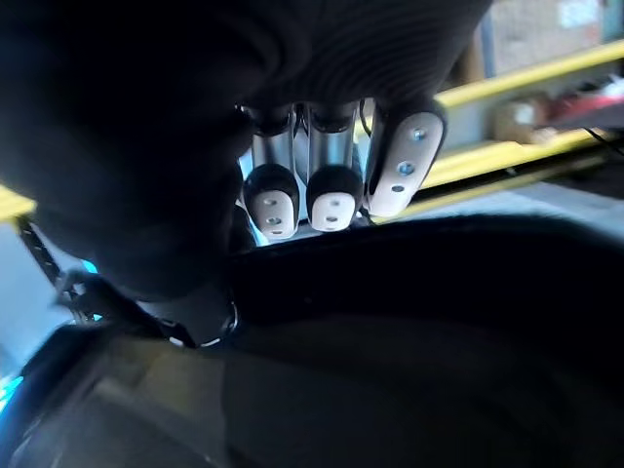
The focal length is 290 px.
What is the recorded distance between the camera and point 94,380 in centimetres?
11.8

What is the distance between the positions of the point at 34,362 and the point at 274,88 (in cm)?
14.1

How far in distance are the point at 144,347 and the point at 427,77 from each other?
13.7cm

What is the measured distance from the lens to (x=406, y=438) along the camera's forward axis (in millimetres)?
99

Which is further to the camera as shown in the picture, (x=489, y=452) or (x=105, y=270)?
(x=489, y=452)

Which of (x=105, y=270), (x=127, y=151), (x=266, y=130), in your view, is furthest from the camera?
(x=266, y=130)

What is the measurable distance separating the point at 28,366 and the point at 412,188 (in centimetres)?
16.8

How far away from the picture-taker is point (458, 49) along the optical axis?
6.7 centimetres

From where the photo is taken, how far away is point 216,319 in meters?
0.103

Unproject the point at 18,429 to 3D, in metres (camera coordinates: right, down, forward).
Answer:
(-0.104, 0.068, 0.105)

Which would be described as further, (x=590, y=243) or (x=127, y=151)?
(x=590, y=243)

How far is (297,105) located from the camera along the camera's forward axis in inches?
3.48

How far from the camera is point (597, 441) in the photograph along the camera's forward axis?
0.300ft

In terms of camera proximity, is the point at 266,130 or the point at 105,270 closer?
the point at 105,270

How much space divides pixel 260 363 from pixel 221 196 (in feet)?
0.268

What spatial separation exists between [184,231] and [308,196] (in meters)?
0.057

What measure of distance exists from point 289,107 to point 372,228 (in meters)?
0.061

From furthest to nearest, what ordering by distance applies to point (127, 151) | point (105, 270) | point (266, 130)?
point (266, 130), point (105, 270), point (127, 151)

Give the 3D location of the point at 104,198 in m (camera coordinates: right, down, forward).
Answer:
(-0.035, -0.008, 0.053)

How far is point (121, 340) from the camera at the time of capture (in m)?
0.128

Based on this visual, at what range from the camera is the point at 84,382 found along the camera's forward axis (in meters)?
0.117

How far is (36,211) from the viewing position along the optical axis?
6.1 centimetres

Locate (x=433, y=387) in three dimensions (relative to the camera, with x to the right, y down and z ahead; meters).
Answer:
(0.048, 0.053, 0.109)
